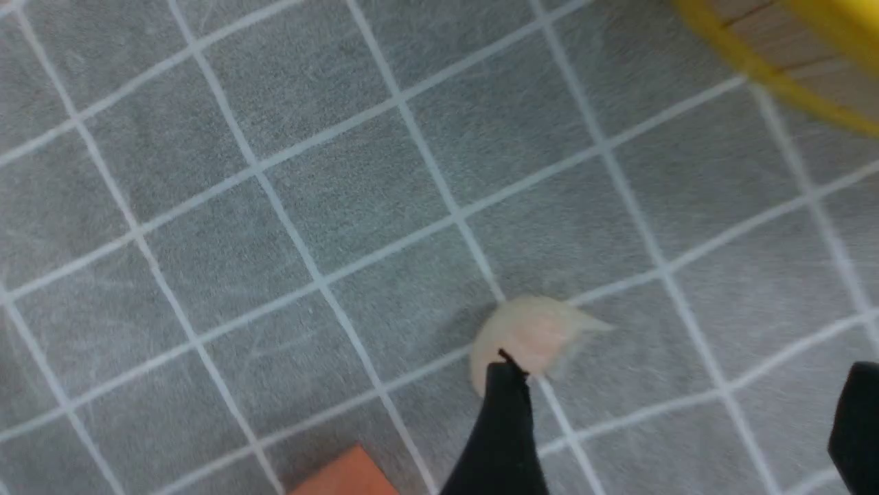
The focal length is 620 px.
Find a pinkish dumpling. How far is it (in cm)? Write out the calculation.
Location: (540, 329)
Edges: (468, 354), (603, 321)
Apparent size = sqrt((603 - 468)^2 + (354 - 321)^2) = 139 px
Actual size: about 4.2 cm
Depth = focal length * actual size / apparent size = 620 * 4.2 / 139 = 18.7 cm
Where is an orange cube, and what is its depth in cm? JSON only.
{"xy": [346, 474], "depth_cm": 18.8}
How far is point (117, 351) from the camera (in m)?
0.20
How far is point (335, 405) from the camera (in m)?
0.20
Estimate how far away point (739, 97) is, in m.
0.17
